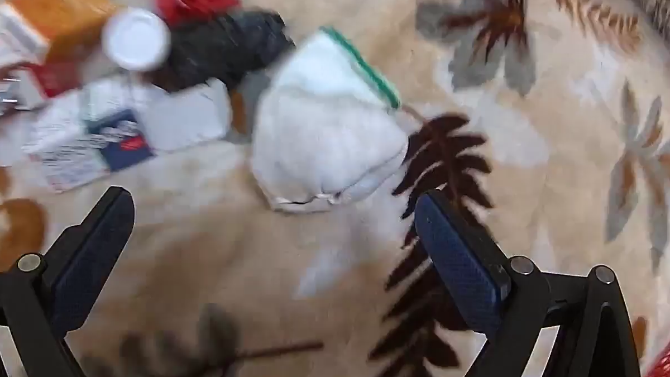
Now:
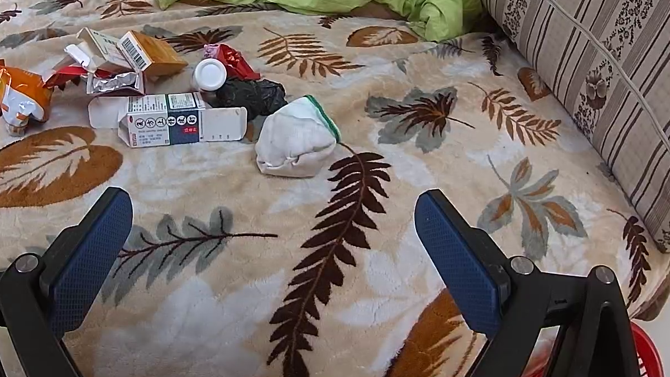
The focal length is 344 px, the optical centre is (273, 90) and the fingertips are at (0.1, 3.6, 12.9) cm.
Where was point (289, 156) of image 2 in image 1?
[322, 192]
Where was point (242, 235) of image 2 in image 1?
[259, 356]
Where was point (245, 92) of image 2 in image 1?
[214, 50]
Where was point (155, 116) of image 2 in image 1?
[69, 141]
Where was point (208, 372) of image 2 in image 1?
out of view
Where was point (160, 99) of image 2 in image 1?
[73, 105]
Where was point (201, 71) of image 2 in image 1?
[122, 41]
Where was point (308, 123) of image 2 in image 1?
[346, 110]
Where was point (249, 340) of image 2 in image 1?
out of view
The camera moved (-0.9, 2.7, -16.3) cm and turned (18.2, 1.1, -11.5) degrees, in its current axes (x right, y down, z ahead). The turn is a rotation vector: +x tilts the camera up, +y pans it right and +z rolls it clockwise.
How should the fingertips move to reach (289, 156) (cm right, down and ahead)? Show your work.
In image 1: (322, 192)
Lens distortion: small
Without the rotation = (322, 192) rotated by (-18.2, -1.1, 11.5) degrees = (286, 336)
Parallax in y = 336 - 156 = 180 px
Pixels from centre = 336 - 90 = 246 px
Depth = (focal length × move down - pixels from centre × move ahead) / parallax = (344 × 2.7 - 246 × (-16.3)) / 180 = (928.8 - (-4009.8)) / 180 = 4938.6 / 180 = 27.4 cm
Right of the camera = (x - centre x) × depth / focal length = (289 - 273) × 27.4 / 344 = 1.3 cm
Down from the camera = (y - centre y) × depth / focal length = (156 - 90) × 27.4 / 344 = 5.3 cm
From the fingertips = (right, down, depth) - fingertips = (1.3, 5.3, 27.4) - (0.1, 3.6, 12.9) = (1.2, 1.7, 14.5) cm
Would closing now pinch that exact spot? no
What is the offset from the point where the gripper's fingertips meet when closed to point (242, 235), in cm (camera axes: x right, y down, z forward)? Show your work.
In image 1: (259, 356)
Lens distortion: too large to triangulate
Depth by eye ≈ 23.2 cm
Right of the camera ≈ -2.3 cm
Down from the camera ≈ 10.5 cm
From the fingertips = (right, down, depth) - fingertips = (-2.3, 10.5, 23.2) - (0.1, 3.6, 12.9) = (-2.4, 6.9, 10.3) cm
Would closing now pinch that exact spot? no
